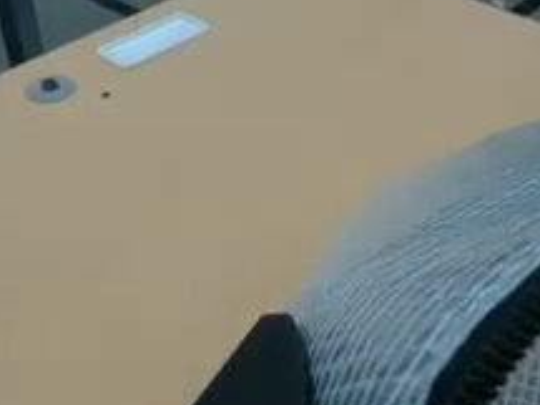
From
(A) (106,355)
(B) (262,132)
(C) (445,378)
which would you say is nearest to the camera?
(C) (445,378)

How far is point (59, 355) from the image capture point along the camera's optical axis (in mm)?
807

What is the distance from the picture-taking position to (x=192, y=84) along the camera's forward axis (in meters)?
1.216

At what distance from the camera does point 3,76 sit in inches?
49.25

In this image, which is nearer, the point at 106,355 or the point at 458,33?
the point at 106,355

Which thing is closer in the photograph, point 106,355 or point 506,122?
point 106,355

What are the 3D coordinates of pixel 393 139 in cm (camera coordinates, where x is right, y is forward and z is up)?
(16.2, 109.5, 8.3)

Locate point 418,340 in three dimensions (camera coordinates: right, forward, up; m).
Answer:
(0.014, 0.080, -0.013)

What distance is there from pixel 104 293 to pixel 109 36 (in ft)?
2.003

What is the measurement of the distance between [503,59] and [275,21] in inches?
14.80

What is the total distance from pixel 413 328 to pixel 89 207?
36.98 inches

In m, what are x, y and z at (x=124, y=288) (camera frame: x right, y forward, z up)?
(-0.160, 0.882, -0.094)

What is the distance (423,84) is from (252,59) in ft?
0.870

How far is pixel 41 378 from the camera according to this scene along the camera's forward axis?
30.88 inches

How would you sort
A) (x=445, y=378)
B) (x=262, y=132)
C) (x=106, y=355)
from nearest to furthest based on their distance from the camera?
(x=445, y=378) → (x=106, y=355) → (x=262, y=132)

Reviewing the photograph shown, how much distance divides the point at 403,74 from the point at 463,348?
1184mm

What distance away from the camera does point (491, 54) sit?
4.169ft

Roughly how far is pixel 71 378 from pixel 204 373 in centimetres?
13.1

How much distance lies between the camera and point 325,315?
0.100 m

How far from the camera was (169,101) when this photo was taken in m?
1.178

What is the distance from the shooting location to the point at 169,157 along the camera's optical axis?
1.075 meters

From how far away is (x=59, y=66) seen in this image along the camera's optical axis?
1.275 meters

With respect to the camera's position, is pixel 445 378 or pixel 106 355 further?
pixel 106 355
